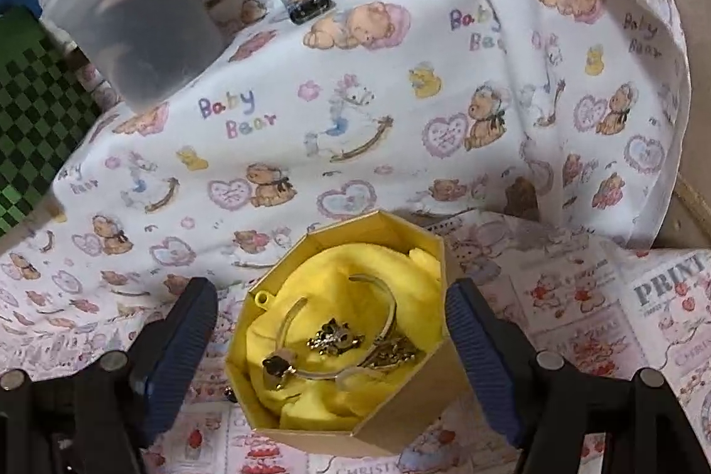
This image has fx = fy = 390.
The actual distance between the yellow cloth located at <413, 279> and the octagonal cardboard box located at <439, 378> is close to 55mm.
